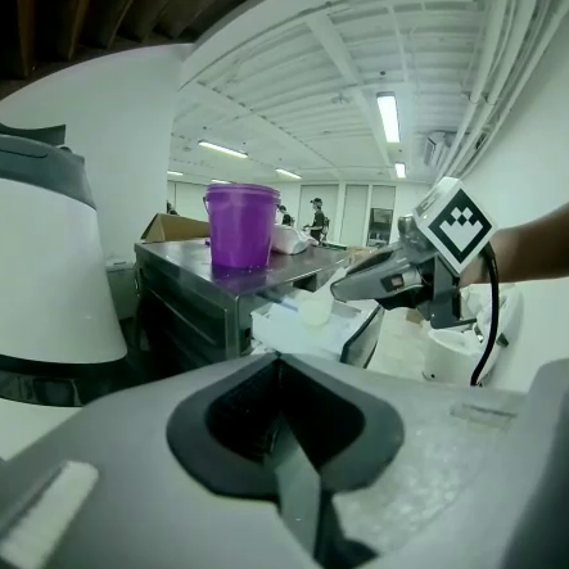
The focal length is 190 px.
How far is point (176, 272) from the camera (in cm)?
35.9
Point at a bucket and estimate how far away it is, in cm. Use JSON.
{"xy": [242, 211], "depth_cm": 36.6}
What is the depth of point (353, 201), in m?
4.548
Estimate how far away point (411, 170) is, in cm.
385.1
